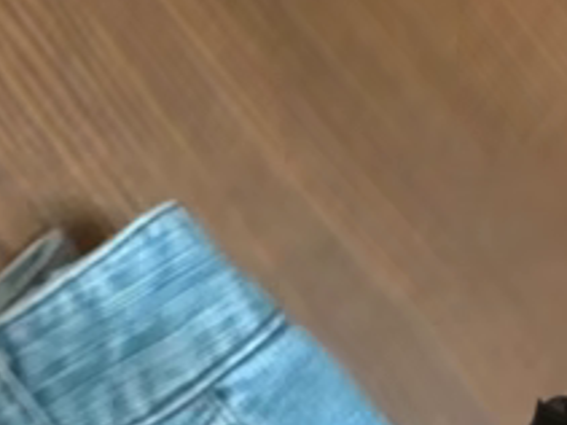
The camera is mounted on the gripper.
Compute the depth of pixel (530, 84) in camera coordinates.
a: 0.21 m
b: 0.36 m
b
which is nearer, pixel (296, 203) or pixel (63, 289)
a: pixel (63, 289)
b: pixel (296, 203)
a
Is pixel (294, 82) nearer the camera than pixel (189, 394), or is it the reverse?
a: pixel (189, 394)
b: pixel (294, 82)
a
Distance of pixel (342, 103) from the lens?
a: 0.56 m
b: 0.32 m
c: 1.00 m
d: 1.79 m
b
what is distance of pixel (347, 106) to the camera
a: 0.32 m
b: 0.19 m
a
